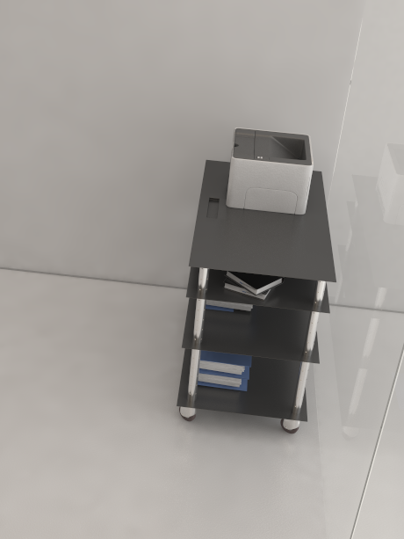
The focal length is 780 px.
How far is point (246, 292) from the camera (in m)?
3.152
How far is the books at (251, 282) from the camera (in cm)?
314.6
